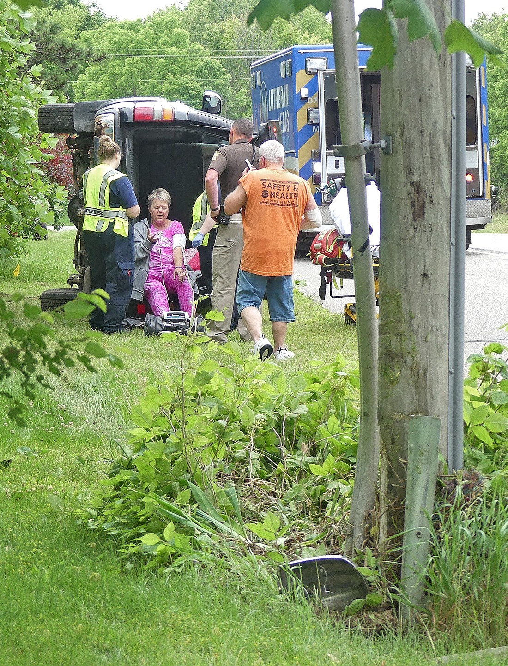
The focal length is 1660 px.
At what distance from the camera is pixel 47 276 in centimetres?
3081

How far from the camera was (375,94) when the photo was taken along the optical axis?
3119 centimetres

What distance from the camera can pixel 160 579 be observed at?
5793 mm

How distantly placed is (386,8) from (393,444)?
2.61 meters

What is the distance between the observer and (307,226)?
14.8m

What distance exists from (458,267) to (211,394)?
2154mm

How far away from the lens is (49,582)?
19.3 feet

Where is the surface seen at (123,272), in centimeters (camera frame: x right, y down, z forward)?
(-139, -64, 1755)

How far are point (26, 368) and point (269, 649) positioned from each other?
1406mm

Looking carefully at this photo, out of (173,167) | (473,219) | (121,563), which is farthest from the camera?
(473,219)

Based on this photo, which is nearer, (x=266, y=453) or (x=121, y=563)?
(x=121, y=563)

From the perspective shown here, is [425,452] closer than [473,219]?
Yes

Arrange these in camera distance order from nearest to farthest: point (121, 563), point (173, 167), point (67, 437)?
1. point (121, 563)
2. point (67, 437)
3. point (173, 167)

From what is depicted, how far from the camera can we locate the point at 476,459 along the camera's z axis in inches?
256

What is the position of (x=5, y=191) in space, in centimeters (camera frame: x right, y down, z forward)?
(-253, -144, 1687)

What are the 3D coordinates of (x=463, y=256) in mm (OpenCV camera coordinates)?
(737, -267, 5812)

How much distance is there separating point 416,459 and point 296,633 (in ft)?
2.63

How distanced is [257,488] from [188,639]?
6.97 feet

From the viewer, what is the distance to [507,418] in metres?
6.66

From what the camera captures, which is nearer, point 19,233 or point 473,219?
point 19,233

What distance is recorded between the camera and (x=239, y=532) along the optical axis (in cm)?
629

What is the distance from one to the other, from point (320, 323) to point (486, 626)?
13.5 meters

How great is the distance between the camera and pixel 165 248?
18.7 meters
